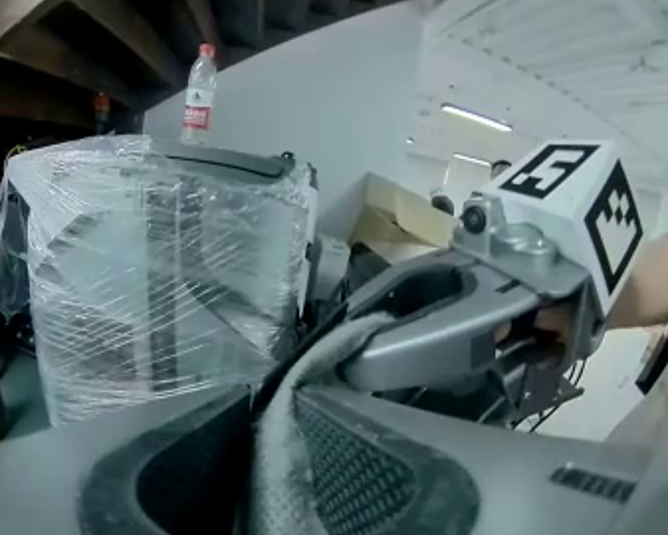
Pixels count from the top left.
Tell me the distance between the camera and the spot at pixel <242, 375>.
[A] 1.30 m [B] 0.65 m

[B]

Tell me the distance between the camera and the spot at pixel <88, 213>.
[A] 0.41 m [B] 0.19 m

[A]

Tell me the distance between the camera and the spot at pixel <385, 18>.
[A] 0.45 m [B] 0.86 m [C] 3.16 m [D] 1.65 m

[D]

